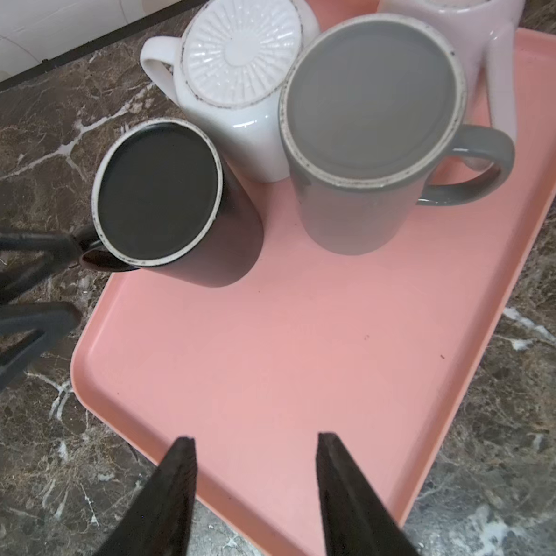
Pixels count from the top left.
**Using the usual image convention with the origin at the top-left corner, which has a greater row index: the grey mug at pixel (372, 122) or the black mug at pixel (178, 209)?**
the black mug

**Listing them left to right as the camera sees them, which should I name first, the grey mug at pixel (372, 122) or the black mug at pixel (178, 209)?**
the black mug

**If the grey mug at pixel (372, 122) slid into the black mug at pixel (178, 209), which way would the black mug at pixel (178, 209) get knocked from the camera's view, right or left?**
left

